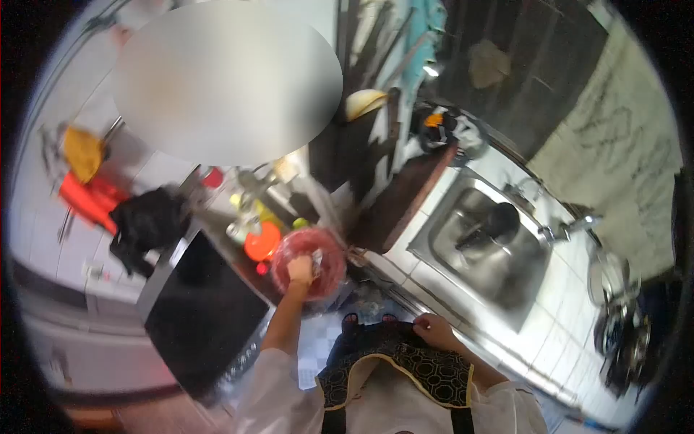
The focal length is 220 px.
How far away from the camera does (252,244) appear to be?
0.707 metres

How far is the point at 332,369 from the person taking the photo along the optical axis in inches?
12.90

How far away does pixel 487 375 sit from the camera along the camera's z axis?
31.4 centimetres

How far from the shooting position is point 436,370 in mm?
279

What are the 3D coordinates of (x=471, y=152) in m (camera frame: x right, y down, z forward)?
(0.424, -0.249, 0.677)

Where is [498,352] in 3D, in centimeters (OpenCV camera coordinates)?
(48.0, 42.1, 51.7)

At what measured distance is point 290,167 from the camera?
12.24 inches

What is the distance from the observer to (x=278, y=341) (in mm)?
387

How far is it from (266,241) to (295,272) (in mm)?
196

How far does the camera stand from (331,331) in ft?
4.207

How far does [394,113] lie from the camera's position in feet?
1.343

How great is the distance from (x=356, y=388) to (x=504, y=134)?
3.229ft

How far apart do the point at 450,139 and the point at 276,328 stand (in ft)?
2.535

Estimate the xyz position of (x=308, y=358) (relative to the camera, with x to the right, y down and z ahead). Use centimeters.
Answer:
(-27.4, 86.9, 122.8)

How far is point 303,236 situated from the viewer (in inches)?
27.24
